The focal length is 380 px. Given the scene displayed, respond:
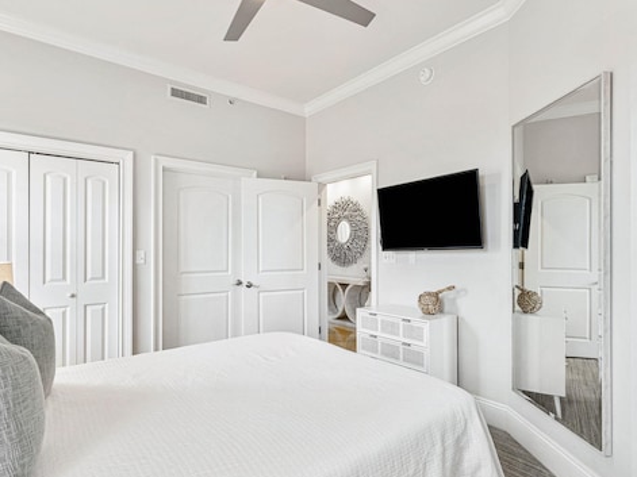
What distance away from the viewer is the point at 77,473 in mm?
898

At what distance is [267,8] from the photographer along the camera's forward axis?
2635 millimetres

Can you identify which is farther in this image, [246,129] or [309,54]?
[246,129]

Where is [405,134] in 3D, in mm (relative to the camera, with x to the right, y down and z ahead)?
(748, -885, 3292)

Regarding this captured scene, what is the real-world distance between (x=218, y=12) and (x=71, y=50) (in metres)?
1.24

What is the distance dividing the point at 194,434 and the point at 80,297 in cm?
240

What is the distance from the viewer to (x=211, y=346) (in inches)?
82.4

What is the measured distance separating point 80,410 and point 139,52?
292 centimetres

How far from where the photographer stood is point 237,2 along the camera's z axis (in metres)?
2.60

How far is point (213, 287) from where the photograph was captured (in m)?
3.72

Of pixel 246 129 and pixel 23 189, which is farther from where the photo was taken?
pixel 246 129

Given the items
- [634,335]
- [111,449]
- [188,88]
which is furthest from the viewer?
[188,88]

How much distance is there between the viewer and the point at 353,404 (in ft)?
4.23

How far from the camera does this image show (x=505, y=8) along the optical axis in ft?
8.33

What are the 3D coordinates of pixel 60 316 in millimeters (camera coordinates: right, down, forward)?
(-1917, 591, 2918)

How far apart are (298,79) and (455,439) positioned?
3.35 meters

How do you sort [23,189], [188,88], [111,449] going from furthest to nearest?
1. [188,88]
2. [23,189]
3. [111,449]

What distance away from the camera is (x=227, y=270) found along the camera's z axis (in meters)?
3.82

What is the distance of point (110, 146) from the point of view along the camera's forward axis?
318cm

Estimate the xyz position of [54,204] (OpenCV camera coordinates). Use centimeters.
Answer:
(-195, -24, 295)

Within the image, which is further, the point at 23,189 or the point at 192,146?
the point at 192,146

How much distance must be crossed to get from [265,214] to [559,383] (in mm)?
2858

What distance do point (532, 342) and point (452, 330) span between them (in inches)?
23.4
